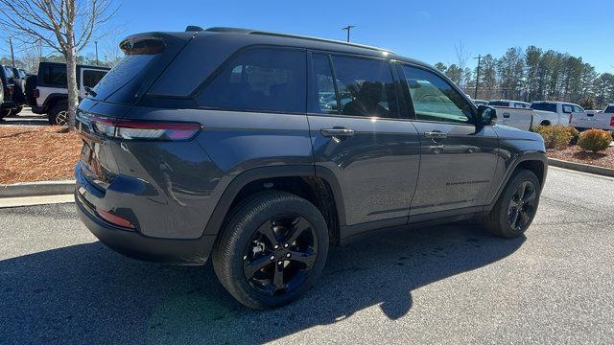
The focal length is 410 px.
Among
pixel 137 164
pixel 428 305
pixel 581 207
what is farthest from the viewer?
pixel 581 207

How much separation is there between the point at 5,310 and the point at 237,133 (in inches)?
77.4

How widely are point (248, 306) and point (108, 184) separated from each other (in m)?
1.20

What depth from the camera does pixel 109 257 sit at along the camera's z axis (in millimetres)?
3582

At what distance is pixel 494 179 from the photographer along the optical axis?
406 centimetres

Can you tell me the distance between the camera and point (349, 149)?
2.93m

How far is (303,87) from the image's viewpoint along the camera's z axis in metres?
2.87

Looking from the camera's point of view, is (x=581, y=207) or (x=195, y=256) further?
(x=581, y=207)

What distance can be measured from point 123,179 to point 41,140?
6484 mm

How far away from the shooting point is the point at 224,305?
291cm

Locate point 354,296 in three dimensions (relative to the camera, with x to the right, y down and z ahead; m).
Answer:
(0.36, 0.94, 3.11)

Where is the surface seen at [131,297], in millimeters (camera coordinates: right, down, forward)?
(-1258, 899, 2951)

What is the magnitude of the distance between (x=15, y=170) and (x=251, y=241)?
4836 millimetres

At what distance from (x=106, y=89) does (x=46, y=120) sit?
1429cm

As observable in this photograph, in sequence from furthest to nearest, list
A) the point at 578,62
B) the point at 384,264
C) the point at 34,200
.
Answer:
the point at 578,62 → the point at 34,200 → the point at 384,264

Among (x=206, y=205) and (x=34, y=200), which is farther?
(x=34, y=200)

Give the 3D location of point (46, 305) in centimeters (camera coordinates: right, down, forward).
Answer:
(-178, 91, 280)

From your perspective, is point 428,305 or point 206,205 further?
point 428,305

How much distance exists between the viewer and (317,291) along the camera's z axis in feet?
10.4

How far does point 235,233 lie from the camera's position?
2.60m

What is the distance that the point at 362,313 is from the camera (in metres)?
2.87

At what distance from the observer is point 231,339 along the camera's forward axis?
2.53 m

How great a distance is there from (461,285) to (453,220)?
727 millimetres
